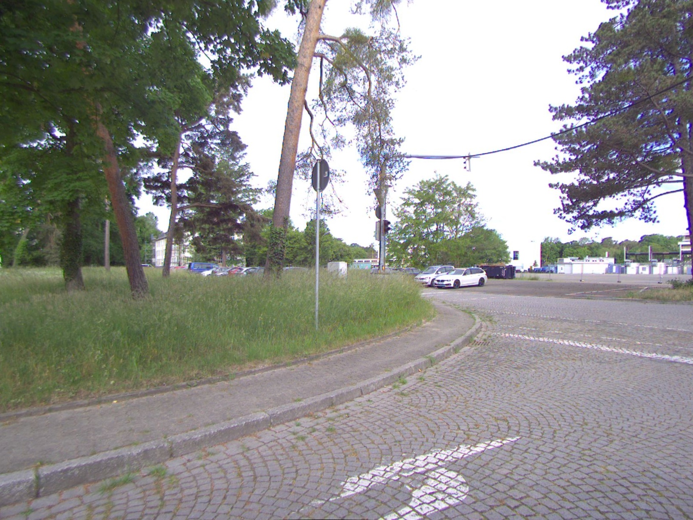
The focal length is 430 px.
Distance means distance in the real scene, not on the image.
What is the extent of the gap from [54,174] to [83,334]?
10.7 meters

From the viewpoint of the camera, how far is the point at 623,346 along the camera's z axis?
335 inches

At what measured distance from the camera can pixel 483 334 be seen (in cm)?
998

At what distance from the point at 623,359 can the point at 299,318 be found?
5.44 m

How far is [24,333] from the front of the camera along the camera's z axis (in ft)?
17.6

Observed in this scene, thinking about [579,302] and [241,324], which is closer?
[241,324]

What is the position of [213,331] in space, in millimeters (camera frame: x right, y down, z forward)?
(-2053, 1054, 6463)

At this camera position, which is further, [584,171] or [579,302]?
[584,171]

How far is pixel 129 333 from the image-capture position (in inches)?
231

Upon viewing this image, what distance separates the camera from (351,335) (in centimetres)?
802

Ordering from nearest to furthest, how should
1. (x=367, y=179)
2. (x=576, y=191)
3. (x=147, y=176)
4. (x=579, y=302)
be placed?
1. (x=367, y=179)
2. (x=579, y=302)
3. (x=576, y=191)
4. (x=147, y=176)

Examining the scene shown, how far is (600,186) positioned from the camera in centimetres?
2630

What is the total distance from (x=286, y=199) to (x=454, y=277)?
66.5ft

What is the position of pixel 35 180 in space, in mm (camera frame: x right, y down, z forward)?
(-10430, -2553, 13819)

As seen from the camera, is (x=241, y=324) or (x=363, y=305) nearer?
(x=241, y=324)

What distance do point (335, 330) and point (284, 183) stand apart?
7.43m

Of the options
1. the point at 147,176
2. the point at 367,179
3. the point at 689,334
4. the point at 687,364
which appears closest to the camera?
the point at 687,364

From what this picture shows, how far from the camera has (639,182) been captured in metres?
27.5

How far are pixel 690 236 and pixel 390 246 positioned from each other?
22399 millimetres

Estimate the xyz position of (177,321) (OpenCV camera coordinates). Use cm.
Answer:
(-266, 93, 658)

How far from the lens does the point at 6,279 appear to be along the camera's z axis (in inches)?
594

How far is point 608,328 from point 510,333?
2.72 metres

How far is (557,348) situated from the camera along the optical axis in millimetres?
8152
